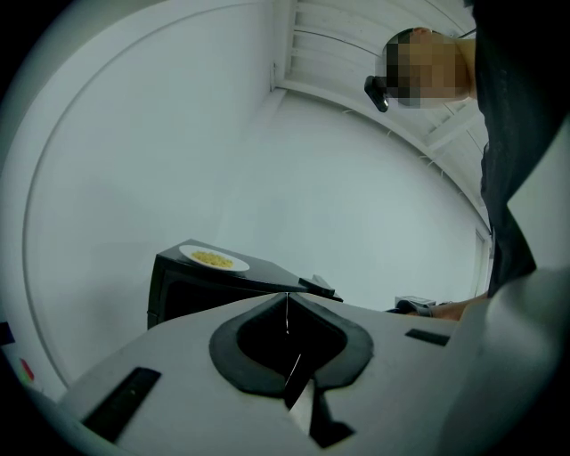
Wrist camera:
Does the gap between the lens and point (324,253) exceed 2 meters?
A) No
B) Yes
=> A) No
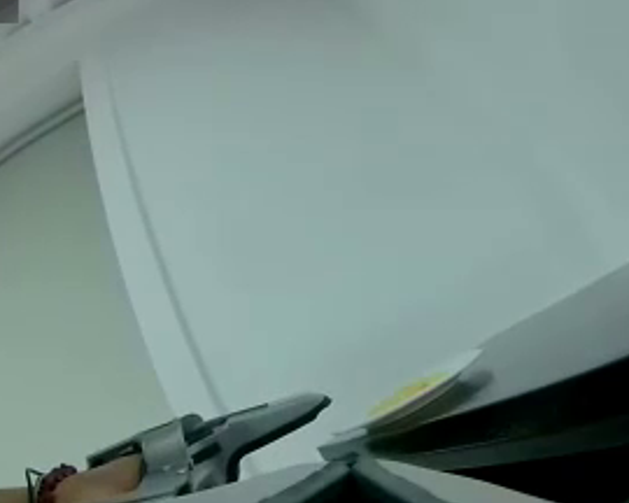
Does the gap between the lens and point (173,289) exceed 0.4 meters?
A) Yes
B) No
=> A) Yes
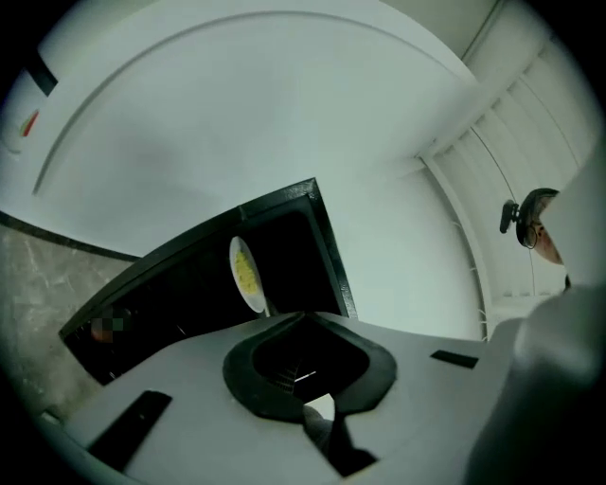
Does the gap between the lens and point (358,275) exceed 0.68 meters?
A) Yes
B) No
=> A) Yes
